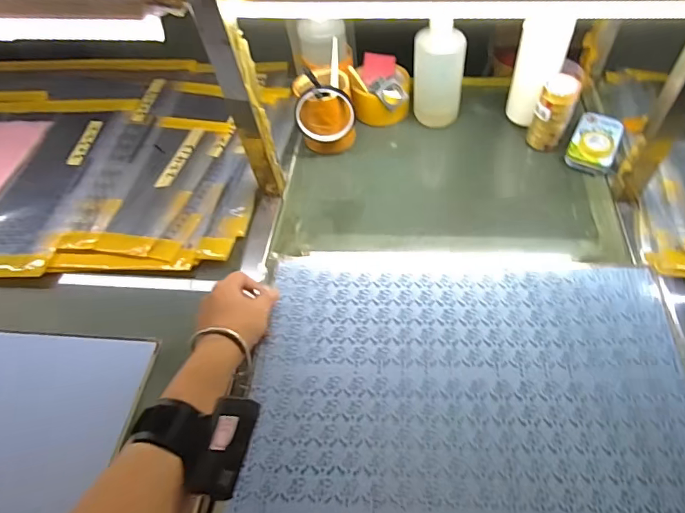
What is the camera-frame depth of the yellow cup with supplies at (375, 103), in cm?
73.2
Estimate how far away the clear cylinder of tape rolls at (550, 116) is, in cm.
66.1
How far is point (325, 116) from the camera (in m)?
0.640
